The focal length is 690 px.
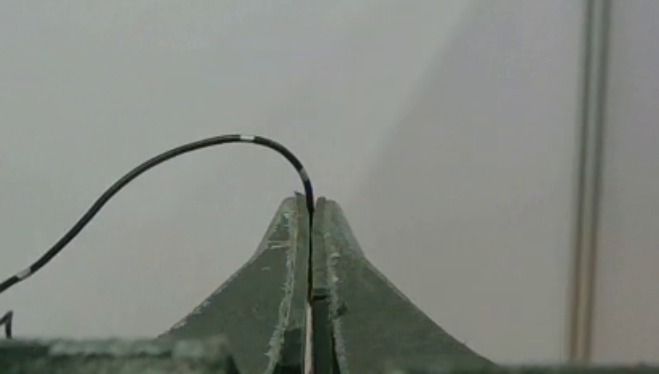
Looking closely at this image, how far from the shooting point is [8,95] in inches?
20.94

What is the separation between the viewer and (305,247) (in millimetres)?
116

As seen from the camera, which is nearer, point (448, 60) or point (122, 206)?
point (122, 206)

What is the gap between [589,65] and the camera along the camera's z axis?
94.2 centimetres

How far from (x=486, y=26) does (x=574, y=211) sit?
0.340m

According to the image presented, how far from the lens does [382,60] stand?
0.740 meters

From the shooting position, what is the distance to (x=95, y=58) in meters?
0.564

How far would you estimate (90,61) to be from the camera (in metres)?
0.562

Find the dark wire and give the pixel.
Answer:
(242, 138)

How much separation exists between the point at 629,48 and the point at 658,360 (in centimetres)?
44.6

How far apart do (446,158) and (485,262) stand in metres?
0.173

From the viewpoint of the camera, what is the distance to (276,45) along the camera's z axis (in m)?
0.659

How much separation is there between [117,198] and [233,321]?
0.547m

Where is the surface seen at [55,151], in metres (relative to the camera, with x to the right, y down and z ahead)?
(-0.225, -0.029, 0.562)

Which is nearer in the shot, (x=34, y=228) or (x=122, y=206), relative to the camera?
(x=34, y=228)

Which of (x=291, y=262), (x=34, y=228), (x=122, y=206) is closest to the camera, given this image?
(x=291, y=262)

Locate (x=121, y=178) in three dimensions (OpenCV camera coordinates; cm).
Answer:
(-18.1, -0.8, 59.7)

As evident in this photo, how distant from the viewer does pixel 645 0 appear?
888 millimetres
